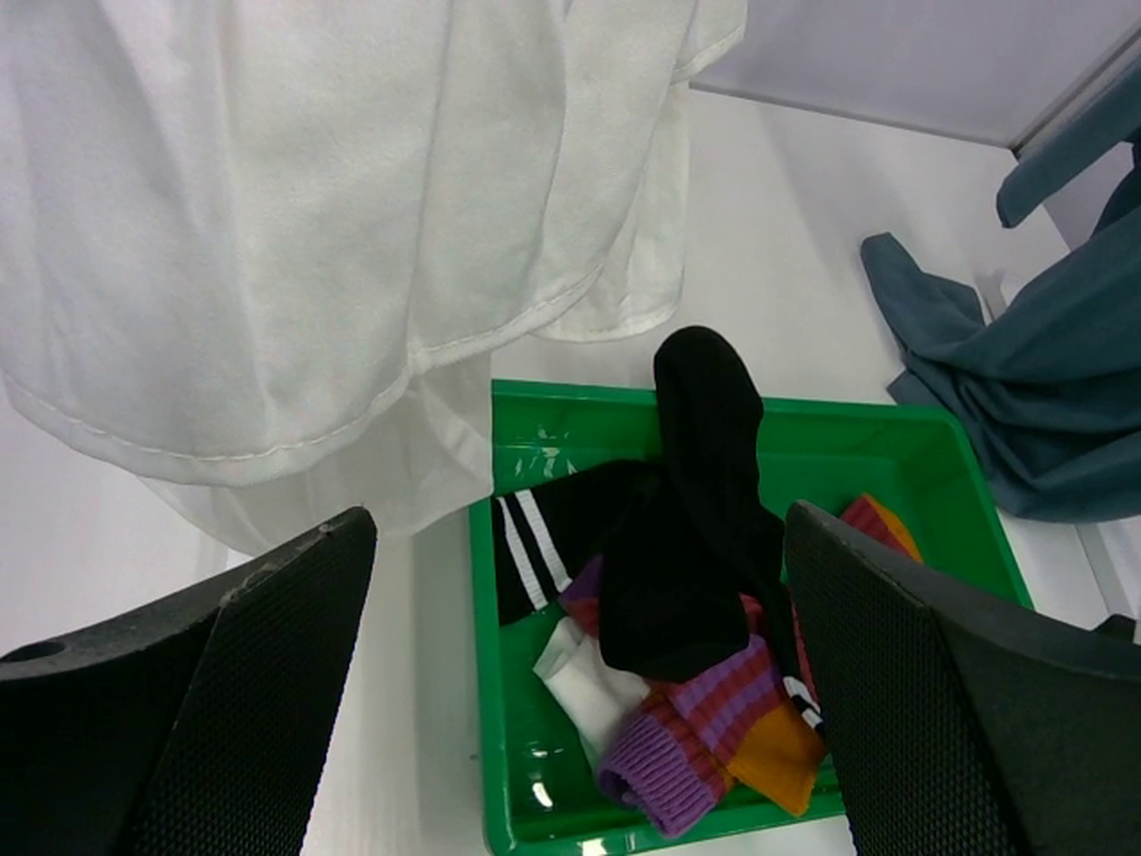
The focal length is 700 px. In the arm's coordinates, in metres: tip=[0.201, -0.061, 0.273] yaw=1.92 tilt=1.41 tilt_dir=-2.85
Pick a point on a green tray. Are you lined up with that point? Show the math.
Green tray: at (826, 453)
Going straight down, the gripper lands at: (422, 705)
Offset right in the image ≈ 0.283 m
Offset up in the image ≈ 0.191 m
Image right, in the arm's axes = (cos(yaw), sin(yaw)) = (cos(1.92), sin(1.92)) = (-0.342, 0.940)
Image up, in the arm's axes = (-sin(yaw), cos(yaw)) = (-0.940, -0.342)
Move = offset right × image right + offset up × image up = 0.283 × (-0.342, 0.940) + 0.191 × (-0.940, -0.342) = (-0.276, 0.201) m
Goal = tip + move = (0.201, -0.061) + (-0.276, 0.201) = (-0.075, 0.140) m
Length of the move = √((-0.276)² + 0.201²) = 0.341 m
Lined up (within 0.02 m)? 0.341 ≥ 0.02, so no
